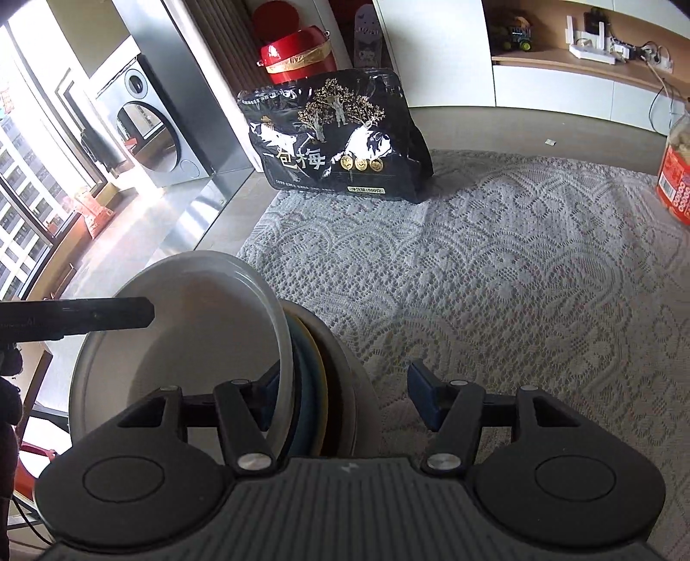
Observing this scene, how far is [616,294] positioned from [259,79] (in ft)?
4.697

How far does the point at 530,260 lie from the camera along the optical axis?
27.0 centimetres

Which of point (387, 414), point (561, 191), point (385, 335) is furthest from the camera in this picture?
point (561, 191)

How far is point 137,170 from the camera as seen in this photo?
175.3 centimetres

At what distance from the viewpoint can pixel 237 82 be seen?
3.420 ft

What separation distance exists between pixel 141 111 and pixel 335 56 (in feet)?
3.502

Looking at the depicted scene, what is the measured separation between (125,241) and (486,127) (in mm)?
2058

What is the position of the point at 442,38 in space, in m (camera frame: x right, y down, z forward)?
(0.397, -1.068, 1.011)

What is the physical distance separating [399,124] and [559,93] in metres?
1.329

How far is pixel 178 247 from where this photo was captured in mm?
1296

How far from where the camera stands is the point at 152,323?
158 millimetres

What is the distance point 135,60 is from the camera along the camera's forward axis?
3.176 ft

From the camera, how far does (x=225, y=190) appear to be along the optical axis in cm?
143.1

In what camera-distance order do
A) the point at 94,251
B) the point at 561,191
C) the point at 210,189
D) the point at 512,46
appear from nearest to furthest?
the point at 561,191 < the point at 512,46 < the point at 210,189 < the point at 94,251

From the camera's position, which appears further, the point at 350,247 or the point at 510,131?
the point at 510,131

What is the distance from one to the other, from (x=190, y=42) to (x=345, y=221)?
116.5 centimetres

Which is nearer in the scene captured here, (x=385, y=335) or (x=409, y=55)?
(x=385, y=335)

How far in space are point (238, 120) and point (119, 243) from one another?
118.9 centimetres

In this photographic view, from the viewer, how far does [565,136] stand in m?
0.979

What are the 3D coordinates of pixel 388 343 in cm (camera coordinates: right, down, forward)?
(3.4, 4.4, 26.9)

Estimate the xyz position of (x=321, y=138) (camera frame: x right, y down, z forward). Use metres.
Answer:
(-0.031, -0.173, 0.338)

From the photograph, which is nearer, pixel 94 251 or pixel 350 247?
pixel 350 247

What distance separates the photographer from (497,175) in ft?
1.140
